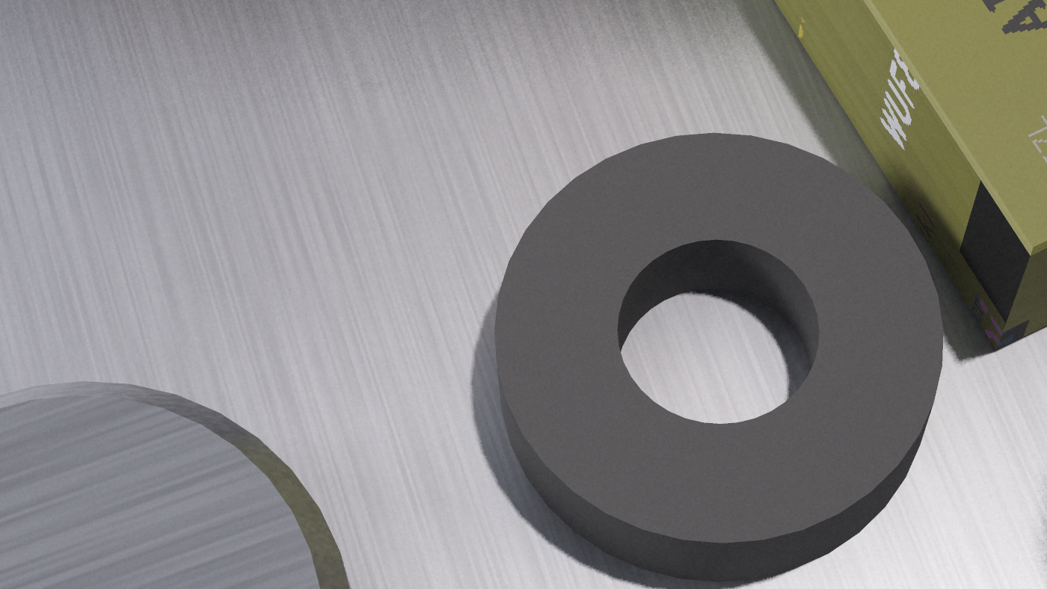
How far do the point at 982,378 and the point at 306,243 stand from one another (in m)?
0.116

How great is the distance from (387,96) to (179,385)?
0.064 meters

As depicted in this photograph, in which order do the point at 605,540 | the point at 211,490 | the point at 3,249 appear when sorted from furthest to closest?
1. the point at 3,249
2. the point at 605,540
3. the point at 211,490

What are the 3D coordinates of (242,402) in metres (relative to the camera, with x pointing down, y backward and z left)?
(0.018, -0.409, 0.047)

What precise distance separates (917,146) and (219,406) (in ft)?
0.402

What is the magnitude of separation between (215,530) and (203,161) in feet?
0.289

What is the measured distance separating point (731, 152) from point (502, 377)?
54mm

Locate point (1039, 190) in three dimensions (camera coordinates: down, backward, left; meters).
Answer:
(-0.016, -0.379, -0.079)

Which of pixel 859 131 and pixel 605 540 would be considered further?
pixel 859 131

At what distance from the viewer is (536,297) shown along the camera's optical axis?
15.54 inches

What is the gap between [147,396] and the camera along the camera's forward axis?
37.4 cm

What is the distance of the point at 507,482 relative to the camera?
40.2 centimetres

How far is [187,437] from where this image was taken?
369 mm

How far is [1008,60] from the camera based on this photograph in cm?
38.9

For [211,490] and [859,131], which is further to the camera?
[859,131]

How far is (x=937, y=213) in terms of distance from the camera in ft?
1.333

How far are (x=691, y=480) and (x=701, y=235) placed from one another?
0.139ft

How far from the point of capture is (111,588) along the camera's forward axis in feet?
1.180

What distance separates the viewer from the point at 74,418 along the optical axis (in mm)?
371

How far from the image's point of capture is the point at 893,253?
0.396 metres

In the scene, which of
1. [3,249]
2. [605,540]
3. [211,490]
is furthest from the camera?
[3,249]

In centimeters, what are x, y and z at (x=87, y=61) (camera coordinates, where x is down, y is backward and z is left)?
(-4.1, -43.8, 7.8)

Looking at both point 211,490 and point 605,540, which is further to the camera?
point 605,540
